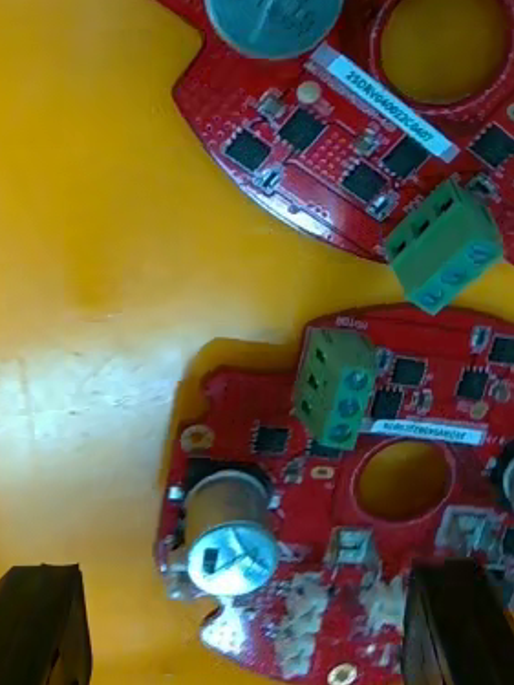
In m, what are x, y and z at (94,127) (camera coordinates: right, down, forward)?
(-0.025, -0.033, 0.106)

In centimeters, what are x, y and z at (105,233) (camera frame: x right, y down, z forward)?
(-2.5, -1.8, 11.7)

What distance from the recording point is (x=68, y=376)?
0.436ft

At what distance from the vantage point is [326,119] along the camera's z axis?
105 mm

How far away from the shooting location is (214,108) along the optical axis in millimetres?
104

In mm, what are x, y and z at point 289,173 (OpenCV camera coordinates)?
(5, -27, 111)

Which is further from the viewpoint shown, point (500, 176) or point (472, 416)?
point (472, 416)

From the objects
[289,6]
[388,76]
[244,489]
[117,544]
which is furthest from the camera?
[117,544]

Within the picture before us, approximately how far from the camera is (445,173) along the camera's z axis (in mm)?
112

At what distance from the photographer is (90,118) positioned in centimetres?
10.6

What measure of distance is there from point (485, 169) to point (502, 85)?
0.045ft

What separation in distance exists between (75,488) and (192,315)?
1.85 inches

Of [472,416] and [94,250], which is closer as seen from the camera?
[94,250]

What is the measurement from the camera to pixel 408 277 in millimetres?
112

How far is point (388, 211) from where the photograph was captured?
115mm

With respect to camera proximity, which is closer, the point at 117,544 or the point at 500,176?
the point at 500,176

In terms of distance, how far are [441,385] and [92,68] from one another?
8.5cm

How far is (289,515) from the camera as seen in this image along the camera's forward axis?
0.480ft

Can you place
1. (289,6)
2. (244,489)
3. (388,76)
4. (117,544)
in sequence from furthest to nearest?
(117,544) → (244,489) → (388,76) → (289,6)

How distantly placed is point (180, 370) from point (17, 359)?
2.9 cm

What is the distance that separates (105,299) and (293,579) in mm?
70

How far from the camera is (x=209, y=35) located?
0.318ft

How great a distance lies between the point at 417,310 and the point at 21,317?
0.230 feet
